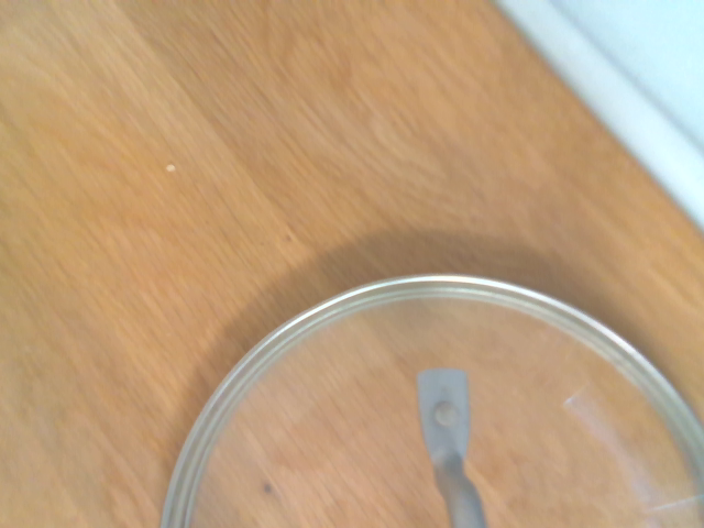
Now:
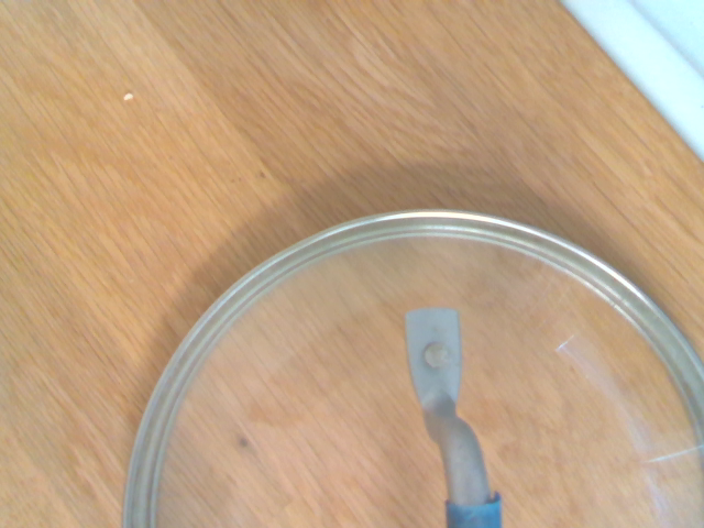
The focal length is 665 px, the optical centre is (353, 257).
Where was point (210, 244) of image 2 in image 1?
[240, 302]
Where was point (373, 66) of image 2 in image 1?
[391, 141]
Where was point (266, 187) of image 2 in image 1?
[293, 250]
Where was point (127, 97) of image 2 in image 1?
[169, 168]
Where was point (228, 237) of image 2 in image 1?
[256, 295]
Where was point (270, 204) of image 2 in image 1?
[295, 265]
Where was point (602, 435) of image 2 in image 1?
[605, 488]
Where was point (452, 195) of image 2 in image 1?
[463, 259]
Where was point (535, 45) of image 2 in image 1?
[540, 123]
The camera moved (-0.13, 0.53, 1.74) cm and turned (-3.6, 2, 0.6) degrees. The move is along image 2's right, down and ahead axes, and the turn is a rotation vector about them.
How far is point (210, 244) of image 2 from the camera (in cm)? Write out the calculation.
Same point in image 1: (240, 302)
Lens distortion: small
Without the rotation = (240, 302) rotated by (3.6, -2, -0.6) degrees = (217, 262)
Shift in y = 262 - 244 = 18 px
Pixels from centre = 262 - 257 = 5 px
Depth = (focal length · move down - pixels from centre · move ahead) / shift = (665 · 0.53 - 5 · 1.74) / 18 = (352.45 - 8.7) / 18 = 343.75 / 18 = 19.1 cm
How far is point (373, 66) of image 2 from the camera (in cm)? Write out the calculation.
Same point in image 1: (391, 141)
Lens distortion: small
Without the rotation = (391, 141) rotated by (3.6, -2, -0.6) degrees = (367, 97)
Shift in y = 97 - 66 = 31 px
Pixels from centre = 97 - 257 = -160 px
Depth = (focal length · move down - pixels from centre · move ahead) / shift = (665 · 0.53 - (-160) · 1.74) / 31 = (352.45 - (-278.4)) / 31 = 630.85 / 31 = 20.4 cm
